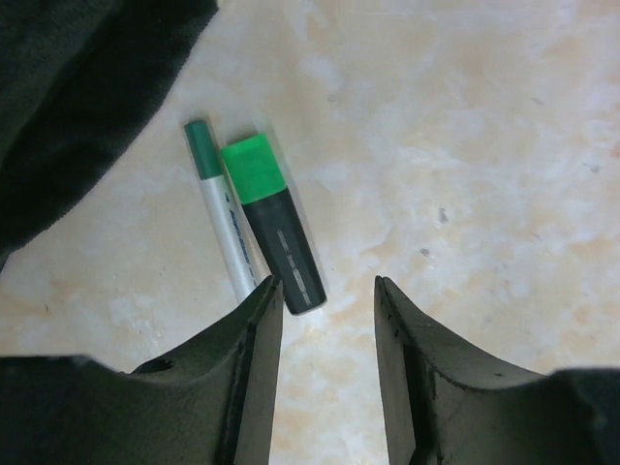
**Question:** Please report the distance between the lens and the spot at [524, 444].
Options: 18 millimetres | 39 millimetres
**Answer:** 39 millimetres

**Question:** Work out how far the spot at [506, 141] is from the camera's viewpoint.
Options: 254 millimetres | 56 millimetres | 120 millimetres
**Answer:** 254 millimetres

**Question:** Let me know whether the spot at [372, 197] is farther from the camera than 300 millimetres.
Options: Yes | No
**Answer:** No

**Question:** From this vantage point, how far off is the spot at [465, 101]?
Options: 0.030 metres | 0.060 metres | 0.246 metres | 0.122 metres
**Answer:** 0.246 metres

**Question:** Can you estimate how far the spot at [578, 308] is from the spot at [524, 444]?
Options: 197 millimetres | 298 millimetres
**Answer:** 298 millimetres

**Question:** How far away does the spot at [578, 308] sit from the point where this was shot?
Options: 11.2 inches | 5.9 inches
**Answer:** 11.2 inches

